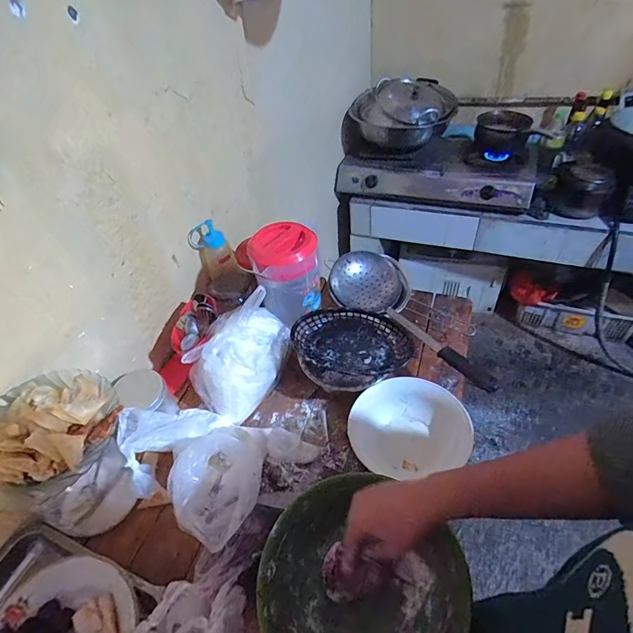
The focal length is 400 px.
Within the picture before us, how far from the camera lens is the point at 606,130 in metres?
1.54

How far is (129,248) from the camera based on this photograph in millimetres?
704

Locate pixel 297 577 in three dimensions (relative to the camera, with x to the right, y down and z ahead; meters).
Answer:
(-0.026, 0.346, 0.532)

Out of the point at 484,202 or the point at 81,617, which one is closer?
the point at 81,617

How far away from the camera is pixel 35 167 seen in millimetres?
534

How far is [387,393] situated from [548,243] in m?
1.13

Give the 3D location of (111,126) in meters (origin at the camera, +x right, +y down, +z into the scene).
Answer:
(-0.326, -0.301, 0.637)

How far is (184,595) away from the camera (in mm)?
485

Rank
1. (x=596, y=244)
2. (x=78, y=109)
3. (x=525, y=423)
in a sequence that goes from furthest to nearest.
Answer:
(x=525, y=423) → (x=596, y=244) → (x=78, y=109)

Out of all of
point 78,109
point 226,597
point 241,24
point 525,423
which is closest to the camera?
point 226,597

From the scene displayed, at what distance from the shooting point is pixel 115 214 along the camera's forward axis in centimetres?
66.6

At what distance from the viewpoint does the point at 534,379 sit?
66.36 inches

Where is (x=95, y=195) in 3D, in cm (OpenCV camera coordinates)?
(-34.5, -18.9, 62.6)

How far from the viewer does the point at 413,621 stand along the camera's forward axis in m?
0.50

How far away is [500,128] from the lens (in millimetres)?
1451

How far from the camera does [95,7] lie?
0.58 m

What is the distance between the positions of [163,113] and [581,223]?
54.17 inches

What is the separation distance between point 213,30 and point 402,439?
2.877 ft

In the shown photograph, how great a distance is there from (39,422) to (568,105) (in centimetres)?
201.0

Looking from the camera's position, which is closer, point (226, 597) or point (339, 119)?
point (226, 597)

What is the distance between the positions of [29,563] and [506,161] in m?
1.80

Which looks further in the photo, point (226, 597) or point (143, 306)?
point (143, 306)

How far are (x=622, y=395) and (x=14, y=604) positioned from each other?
1.99 metres
